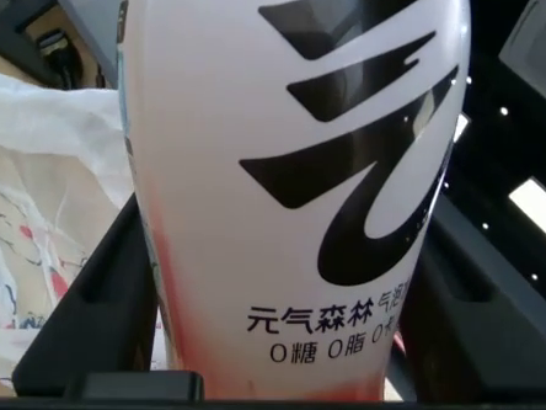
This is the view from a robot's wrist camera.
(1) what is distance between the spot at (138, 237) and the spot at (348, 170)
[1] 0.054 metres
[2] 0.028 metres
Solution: 1
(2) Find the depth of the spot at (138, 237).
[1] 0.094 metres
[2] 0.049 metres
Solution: 1
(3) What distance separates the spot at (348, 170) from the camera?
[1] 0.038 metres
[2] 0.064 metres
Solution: 2
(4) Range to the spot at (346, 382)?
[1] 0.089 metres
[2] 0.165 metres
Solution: 1
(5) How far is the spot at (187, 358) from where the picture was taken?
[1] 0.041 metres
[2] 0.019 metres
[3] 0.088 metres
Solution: 3
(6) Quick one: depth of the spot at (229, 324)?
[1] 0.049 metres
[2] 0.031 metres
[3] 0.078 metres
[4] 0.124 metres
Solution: 3
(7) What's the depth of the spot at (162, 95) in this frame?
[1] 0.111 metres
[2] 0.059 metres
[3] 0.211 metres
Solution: 2
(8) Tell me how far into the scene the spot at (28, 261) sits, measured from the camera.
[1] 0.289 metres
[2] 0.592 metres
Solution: 1
